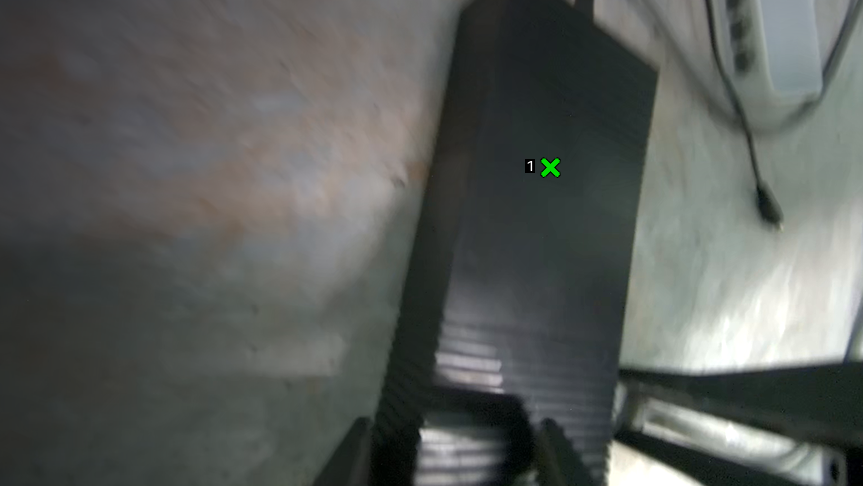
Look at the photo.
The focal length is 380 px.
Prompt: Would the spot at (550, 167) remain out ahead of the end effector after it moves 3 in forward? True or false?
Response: False.

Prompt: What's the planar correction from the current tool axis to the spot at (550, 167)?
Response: Right by 1.1 in, up by 2.1 in.

